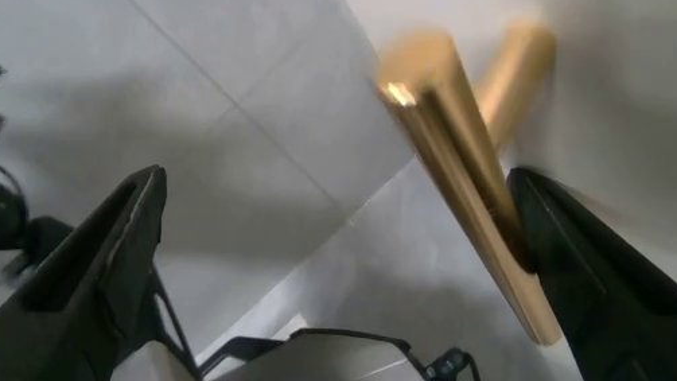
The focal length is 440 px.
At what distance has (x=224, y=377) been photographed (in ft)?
2.386

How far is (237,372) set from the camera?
732mm

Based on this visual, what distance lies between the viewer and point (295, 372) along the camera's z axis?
2.350ft

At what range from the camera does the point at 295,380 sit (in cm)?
70.8
